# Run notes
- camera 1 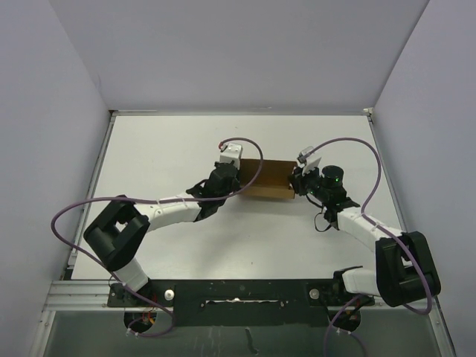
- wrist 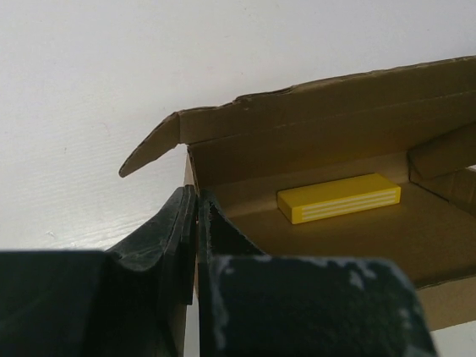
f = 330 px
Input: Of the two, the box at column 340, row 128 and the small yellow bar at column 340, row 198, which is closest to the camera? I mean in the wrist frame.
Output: the box
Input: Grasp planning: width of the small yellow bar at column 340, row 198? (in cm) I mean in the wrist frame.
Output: 2.5 cm
